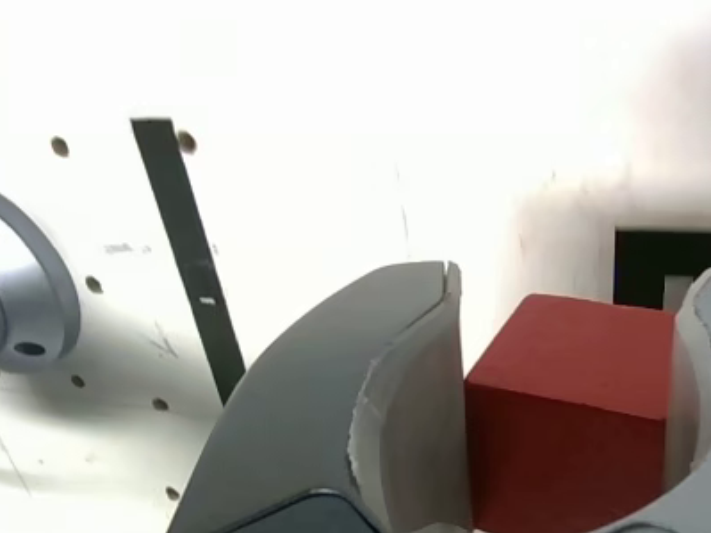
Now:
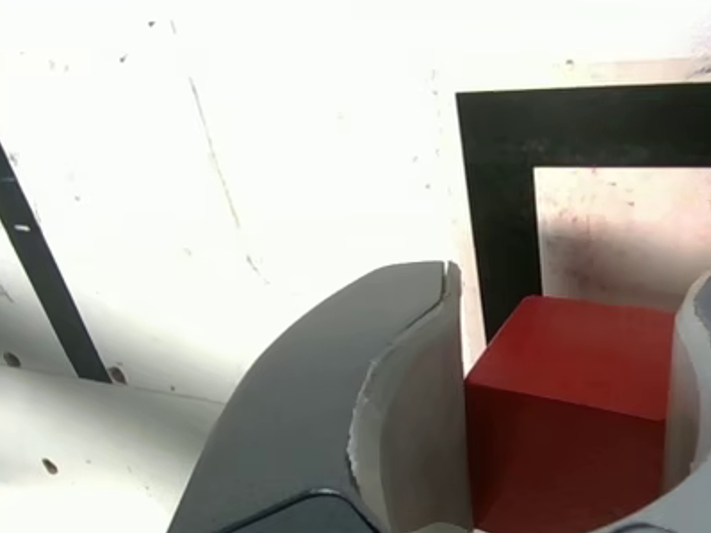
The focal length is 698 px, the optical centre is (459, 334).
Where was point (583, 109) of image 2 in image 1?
[707, 245]
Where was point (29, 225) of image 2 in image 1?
[215, 298]
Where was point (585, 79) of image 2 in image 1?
out of view
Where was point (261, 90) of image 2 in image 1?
[460, 216]
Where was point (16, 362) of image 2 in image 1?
[165, 407]
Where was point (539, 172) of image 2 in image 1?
[669, 282]
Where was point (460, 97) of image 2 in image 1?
[619, 231]
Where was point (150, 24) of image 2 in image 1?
[375, 165]
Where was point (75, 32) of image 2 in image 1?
[305, 165]
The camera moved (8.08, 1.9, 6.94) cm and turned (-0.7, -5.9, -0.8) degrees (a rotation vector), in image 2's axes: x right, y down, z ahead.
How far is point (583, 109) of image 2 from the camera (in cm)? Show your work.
Match in image 1: (707, 245)
Lens distortion: small
Without the rotation = (707, 245) rotated by (0.7, 5.9, 0.8) degrees = (793, 236)
Shift in x = 793 - 583 = 210 px
Pixels from centre = 793 - 459 = 334 px
Depth = (focal length * move right - pixels from centre * move ahead) / shift = (698 * 8.08 - 334 * 6.94) / 210 = (5639.84 - 2317.96) / 210 = 3321.88 / 210 = 15.8 cm
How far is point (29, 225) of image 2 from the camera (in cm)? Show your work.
Match in image 1: (215, 298)
Lens distortion: small
Without the rotation = (215, 298) rotated by (0.7, 5.9, 0.8) degrees = (294, 288)
Shift in x = 294 - 29 = 265 px
Pixels from centre = 294 - 459 = -165 px
Depth = (focal length * move right - pixels from centre * move ahead) / shift = (698 * 8.08 - (-165) * 6.94) / 265 = (5639.84 - (-1145.1)) / 265 = 6784.94 / 265 = 25.6 cm
